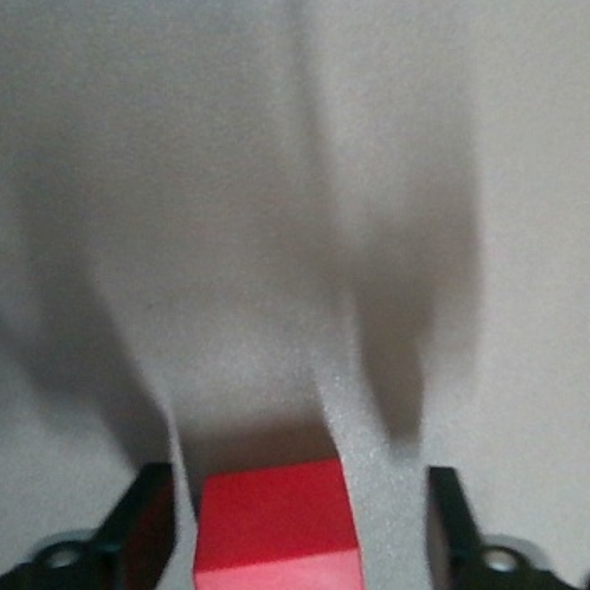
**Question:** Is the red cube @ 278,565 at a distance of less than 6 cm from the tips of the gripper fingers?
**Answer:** yes

